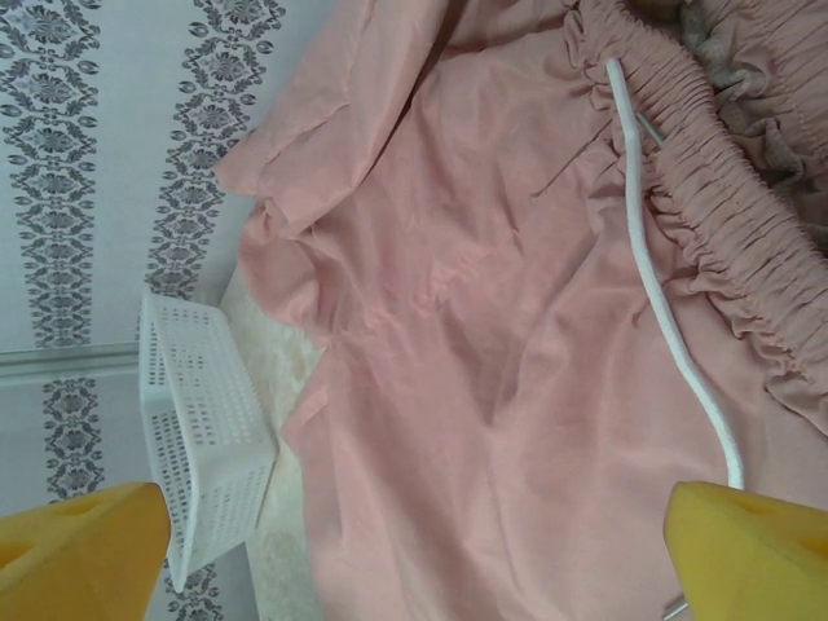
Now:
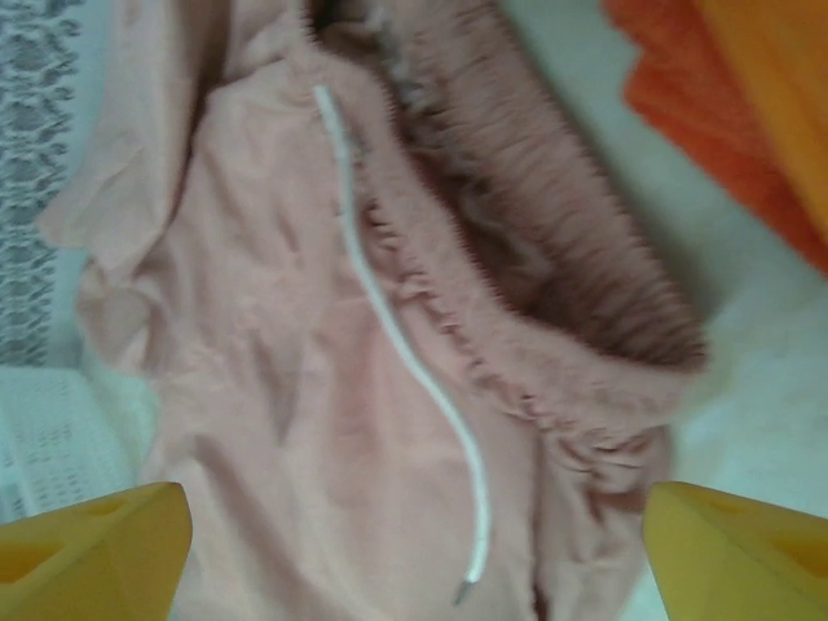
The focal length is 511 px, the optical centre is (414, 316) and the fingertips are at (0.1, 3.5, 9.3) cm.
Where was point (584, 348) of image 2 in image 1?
out of view
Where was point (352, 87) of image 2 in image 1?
[655, 63]
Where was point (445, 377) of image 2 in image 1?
[717, 384]
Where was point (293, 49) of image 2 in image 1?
[581, 18]
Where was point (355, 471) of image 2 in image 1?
[558, 462]
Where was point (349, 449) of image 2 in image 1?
[560, 440]
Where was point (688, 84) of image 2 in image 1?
out of view
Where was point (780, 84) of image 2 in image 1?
out of view
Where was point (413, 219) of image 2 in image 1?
[720, 212]
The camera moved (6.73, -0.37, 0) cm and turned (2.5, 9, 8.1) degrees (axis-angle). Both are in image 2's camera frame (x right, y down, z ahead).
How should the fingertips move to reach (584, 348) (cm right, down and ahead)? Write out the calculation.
Match in image 1: out of view, so can't triangulate
Depth by eye: about 13.7 cm
Right of the camera = (x - centre x) * depth / focal length = (584 - 414) * 13.7 / 511 = 4.6 cm
Down from the camera = (y - centre y) * depth / focal length = (348 - 316) * 13.7 / 511 = 0.9 cm
From the fingertips = (right, down, depth) - fingertips = (4.6, 0.9, 13.7) - (0.1, 3.5, 9.3) = (4.5, -2.6, 4.4) cm
If I closed now, would that point be between the fingertips? no
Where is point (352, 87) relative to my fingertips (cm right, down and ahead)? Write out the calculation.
Match in image 1: (655, 63)
Lens distortion: small
With the camera's turn undone = (655, 63) rotated by (-2.5, -9, -8.1) degrees = (526, 79)
Shift in x = 526 - 352 = 174 px
Pixels from centre = 526 - 414 = 112 px
Depth = (focal length * move right - pixels from centre * move ahead) / shift = (511 * 6.73 - 112 * 0) / 174 = (3439.03 - 0) / 174 = 3439.03 / 174 = 19.8 cm
Right of the camera = (x - centre x) * depth / focal length = (352 - 414) * 19.8 / 511 = -2.4 cm
Down from the camera = (y - centre y) * depth / focal length = (87 - 316) * 19.8 / 511 = -8.9 cm
From the fingertips = (right, down, depth) - fingertips = (-2.4, -8.9, 19.8) - (0.1, 3.5, 9.3) = (-2.5, -12.4, 10.5) cm
If I closed now, would that point be between the fingertips? no
